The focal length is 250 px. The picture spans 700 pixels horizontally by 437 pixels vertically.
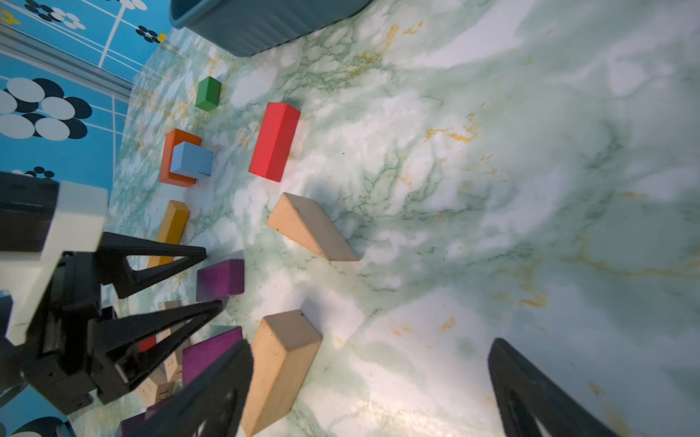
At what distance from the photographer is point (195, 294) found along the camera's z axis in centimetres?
26.0

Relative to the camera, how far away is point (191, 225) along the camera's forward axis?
29.0 centimetres

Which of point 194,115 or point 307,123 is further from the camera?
point 194,115

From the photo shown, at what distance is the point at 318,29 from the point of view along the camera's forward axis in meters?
0.21

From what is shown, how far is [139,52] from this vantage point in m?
0.55

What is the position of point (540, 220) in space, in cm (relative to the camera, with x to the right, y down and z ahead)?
(7.7, 0.3, 10.7)

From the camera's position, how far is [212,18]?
20.9cm

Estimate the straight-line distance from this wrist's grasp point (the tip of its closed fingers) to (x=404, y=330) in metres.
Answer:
0.04

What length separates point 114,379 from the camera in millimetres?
175

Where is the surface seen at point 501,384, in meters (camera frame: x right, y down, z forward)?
(0.047, 0.054, 0.083)

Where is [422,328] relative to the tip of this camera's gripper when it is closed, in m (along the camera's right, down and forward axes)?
(0.030, 0.005, 0.031)

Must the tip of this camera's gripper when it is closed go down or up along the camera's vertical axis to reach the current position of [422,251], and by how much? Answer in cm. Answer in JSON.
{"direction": "up", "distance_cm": 3.2}

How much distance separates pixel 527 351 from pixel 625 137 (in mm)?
89

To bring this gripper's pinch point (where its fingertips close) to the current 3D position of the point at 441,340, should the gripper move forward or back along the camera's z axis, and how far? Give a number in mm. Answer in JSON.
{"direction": "forward", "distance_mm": 25}

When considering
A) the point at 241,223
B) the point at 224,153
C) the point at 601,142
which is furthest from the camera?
the point at 224,153

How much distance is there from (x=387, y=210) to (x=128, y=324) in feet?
0.66

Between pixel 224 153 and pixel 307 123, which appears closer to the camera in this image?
pixel 307 123

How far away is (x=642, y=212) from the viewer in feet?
0.30

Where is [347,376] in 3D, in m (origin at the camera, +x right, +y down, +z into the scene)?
(-0.010, 0.090, 0.145)

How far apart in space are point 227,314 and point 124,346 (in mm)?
66

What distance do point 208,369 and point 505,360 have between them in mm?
98

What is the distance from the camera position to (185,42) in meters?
0.41

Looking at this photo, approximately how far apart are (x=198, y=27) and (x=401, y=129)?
0.22 m

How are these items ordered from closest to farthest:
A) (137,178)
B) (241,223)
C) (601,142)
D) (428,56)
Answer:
(601,142) < (428,56) < (241,223) < (137,178)

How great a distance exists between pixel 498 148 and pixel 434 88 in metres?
0.05

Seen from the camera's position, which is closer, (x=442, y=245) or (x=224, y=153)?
(x=442, y=245)

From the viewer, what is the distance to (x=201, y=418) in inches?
2.88
